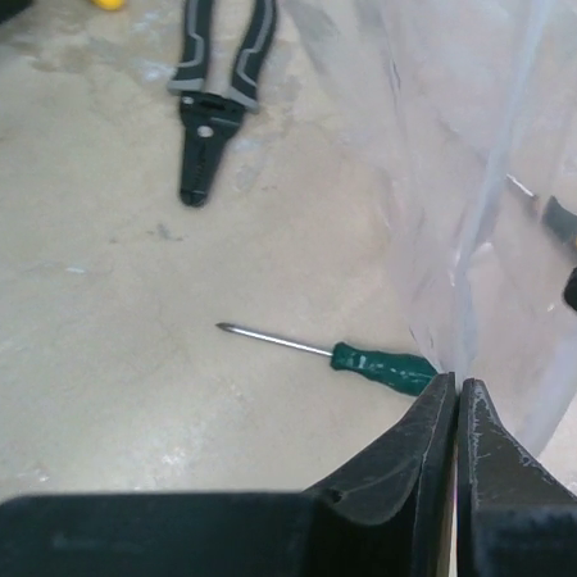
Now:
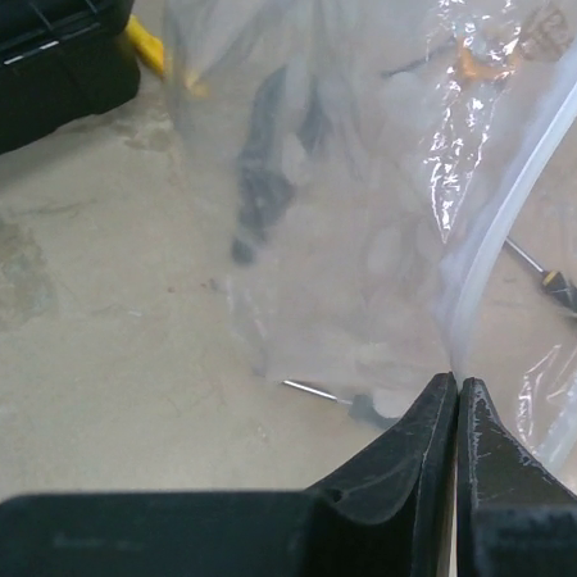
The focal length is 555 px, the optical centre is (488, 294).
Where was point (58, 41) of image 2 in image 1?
out of view
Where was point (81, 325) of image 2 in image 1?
[14, 286]
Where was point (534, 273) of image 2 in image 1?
[522, 198]
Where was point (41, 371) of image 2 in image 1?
out of view
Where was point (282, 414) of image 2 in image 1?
[256, 370]
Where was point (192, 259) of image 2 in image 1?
[134, 203]
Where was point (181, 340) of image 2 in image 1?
[133, 296]
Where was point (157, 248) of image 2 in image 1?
[89, 192]
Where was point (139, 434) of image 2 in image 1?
[99, 402]
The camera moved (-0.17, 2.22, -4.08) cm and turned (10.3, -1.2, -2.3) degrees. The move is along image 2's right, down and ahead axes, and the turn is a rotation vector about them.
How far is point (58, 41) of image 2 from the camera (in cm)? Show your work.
Same point in image 1: out of view, so can't triangulate
Depth: about 31.0 cm
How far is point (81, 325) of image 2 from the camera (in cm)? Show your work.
Same point in image 1: (14, 286)
Lens distortion: too large to triangulate
Depth: about 36.7 cm
